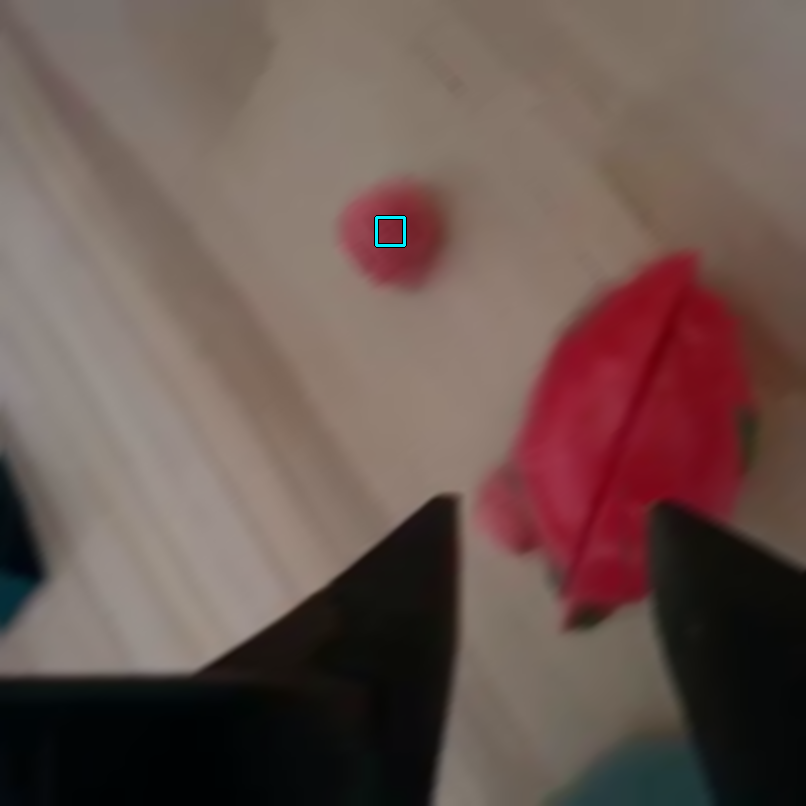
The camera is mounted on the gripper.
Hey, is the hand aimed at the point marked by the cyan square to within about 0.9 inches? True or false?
false

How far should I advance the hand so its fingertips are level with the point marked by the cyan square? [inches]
3.6

